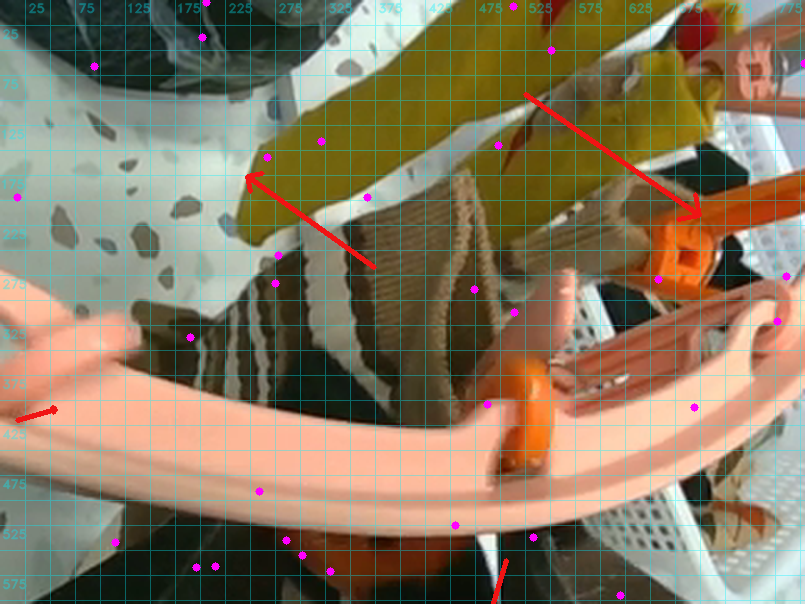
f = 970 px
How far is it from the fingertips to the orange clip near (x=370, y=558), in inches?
about 0.5 in
